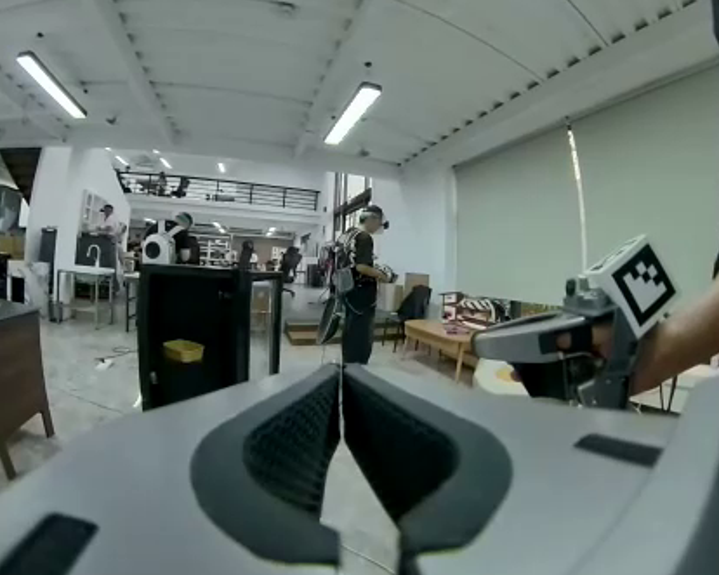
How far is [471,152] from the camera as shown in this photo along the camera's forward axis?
3031 mm

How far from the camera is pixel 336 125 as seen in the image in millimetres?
2393

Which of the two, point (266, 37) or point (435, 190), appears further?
point (435, 190)

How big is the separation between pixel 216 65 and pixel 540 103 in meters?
3.20

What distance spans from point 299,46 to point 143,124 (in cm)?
266.5

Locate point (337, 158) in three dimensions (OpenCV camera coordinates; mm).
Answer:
(-330, -2086, 3909)

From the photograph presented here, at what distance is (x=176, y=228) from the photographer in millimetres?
2505

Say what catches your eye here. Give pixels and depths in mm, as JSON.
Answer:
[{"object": "yellow container", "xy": [183, 353], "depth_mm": 896}]

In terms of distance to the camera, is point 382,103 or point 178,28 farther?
point 382,103

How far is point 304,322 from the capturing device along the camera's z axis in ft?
12.72

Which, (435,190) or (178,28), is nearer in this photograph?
(178,28)

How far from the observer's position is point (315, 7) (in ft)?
3.89

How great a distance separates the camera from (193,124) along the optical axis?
8.808ft

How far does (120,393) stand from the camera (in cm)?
155.3

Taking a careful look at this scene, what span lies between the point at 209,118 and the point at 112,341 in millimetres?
3109

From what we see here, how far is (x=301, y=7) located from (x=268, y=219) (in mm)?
3938

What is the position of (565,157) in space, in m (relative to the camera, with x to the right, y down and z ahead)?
(2.111, -1.199, 2.089)

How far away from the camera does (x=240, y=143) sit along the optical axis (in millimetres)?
3352
